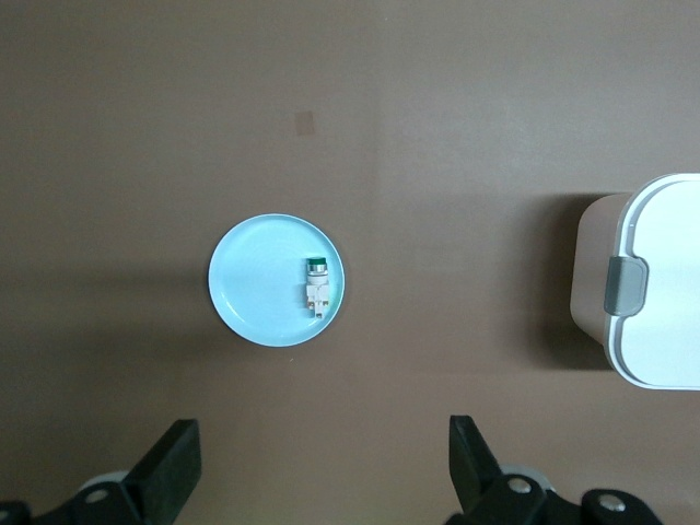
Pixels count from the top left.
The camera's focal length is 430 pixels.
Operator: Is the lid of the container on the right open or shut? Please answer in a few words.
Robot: The lid is shut.
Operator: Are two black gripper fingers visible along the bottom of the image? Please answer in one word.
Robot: Yes
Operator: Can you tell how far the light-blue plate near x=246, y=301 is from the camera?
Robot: 59.4 cm
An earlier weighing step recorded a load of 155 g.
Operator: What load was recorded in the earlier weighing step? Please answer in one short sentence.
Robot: The recorded load was 155 g.
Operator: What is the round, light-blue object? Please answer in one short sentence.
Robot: It is a plate.
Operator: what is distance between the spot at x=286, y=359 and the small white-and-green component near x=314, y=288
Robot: 12.5 cm
